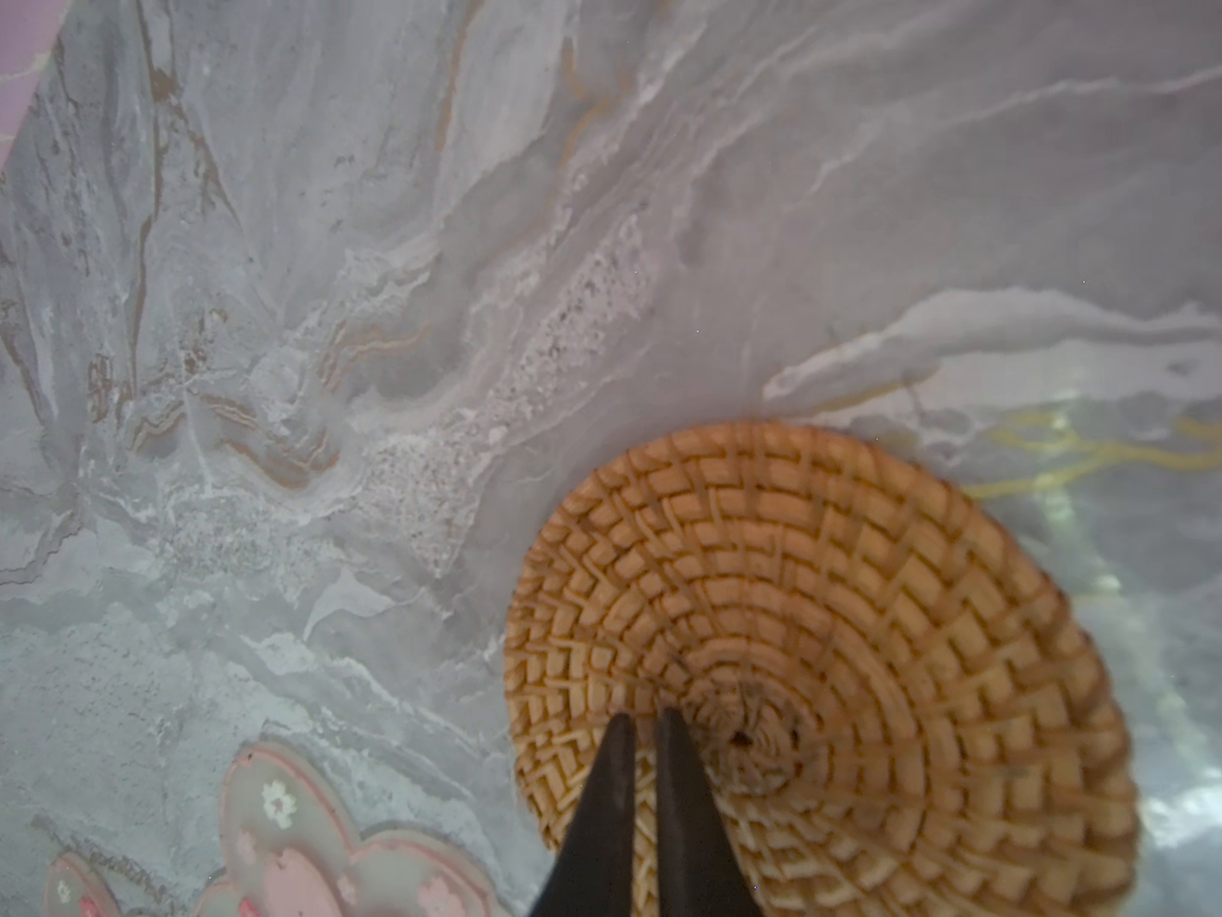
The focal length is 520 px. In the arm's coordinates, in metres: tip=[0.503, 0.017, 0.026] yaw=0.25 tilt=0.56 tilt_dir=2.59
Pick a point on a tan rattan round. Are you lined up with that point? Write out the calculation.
Tan rattan round: at (758, 578)
Spot straight below the gripper: (658, 710)
Offset right in the picture ≈ 0.021 m
Offset up in the picture ≈ 0.030 m
Picture right, in the arm's axes = (cos(yaw), sin(yaw)) = (cos(0.25), sin(0.25)) = (0.969, 0.247)
Picture up, in the arm's axes = (-sin(yaw), cos(yaw)) = (-0.247, 0.969)
Move = offset right · picture right + offset up · picture up = 0.021 · (0.969, 0.247) + 0.030 · (-0.247, 0.969) = (0.013, 0.034) m
New position = tip + move = (0.503, 0.017) + (0.013, 0.034) = (0.516, 0.051) m
Length of the move = √(0.013² + 0.034²) = 0.036 m
Lined up (within 0.02 m)? 0.036 ≥ 0.02, so no
